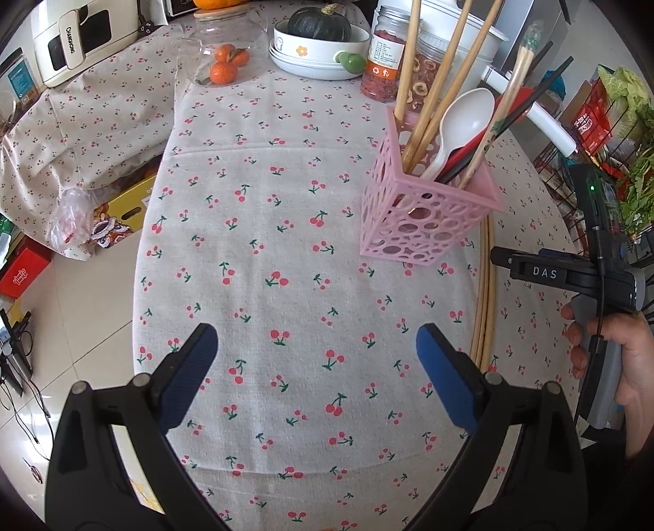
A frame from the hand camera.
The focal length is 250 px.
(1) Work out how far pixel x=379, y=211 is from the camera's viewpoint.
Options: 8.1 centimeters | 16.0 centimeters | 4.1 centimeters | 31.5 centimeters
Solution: 16.0 centimeters
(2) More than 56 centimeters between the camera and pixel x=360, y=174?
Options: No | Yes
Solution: No
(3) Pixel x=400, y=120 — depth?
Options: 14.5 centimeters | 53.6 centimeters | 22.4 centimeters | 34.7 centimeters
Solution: 14.5 centimeters
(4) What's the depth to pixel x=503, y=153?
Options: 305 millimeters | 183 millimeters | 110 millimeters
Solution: 305 millimeters
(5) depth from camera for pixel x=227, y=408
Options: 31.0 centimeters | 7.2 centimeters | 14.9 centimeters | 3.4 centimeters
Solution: 14.9 centimeters
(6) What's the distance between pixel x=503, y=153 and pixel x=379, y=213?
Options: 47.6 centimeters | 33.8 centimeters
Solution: 33.8 centimeters
